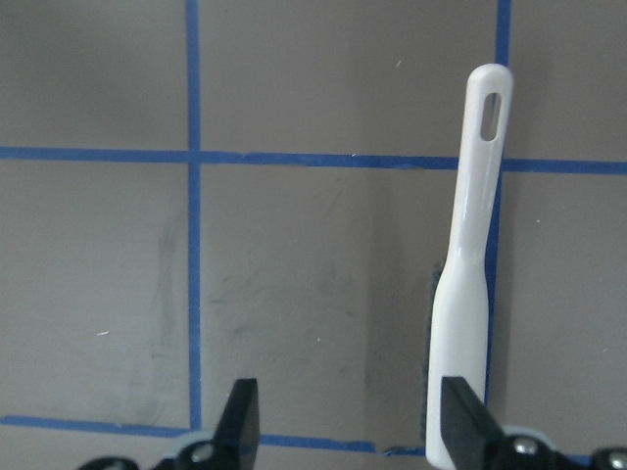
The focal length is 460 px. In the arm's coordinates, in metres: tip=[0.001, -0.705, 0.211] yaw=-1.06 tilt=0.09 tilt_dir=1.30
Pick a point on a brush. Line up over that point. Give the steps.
Brush: at (458, 343)
Where the gripper would land: (349, 297)
Gap right in the image ≈ 0.073 m
Gap up in the image ≈ -0.021 m
Image right, in the arm's axes = (cos(yaw), sin(yaw)) = (cos(-1.06), sin(-1.06)) = (0.489, -0.872)
Image up, in the arm's axes = (-sin(yaw), cos(yaw)) = (0.872, 0.489)
Move = gap right * image right + gap up * image up = 0.073 * (0.489, -0.872) + (-0.021) * (0.872, 0.489) = (0.017, -0.074) m
New position = tip + move = (0.001, -0.705) + (0.017, -0.074) = (0.018, -0.779) m
Length of the move = sqrt(0.017^2 + (-0.074)^2) = 0.076 m
Lined up already (within 0.02 m)? 0.076 >= 0.02, so no
